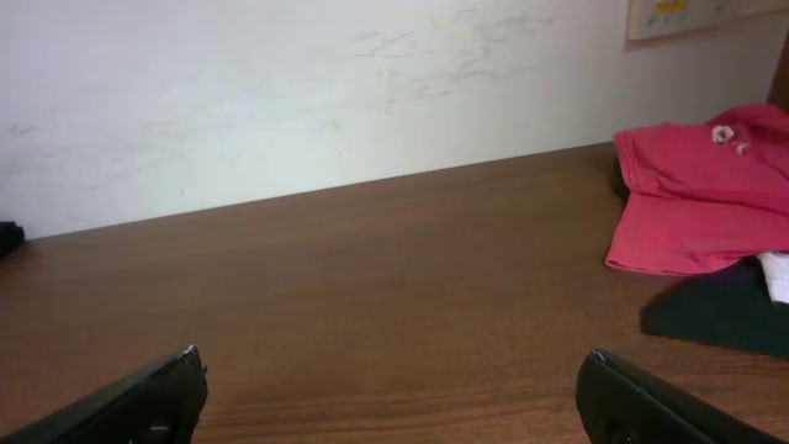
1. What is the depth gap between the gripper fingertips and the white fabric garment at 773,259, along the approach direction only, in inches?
about 7.8 inches
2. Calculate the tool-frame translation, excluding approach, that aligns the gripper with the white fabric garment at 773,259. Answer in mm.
right 297 millimetres, down 85 millimetres
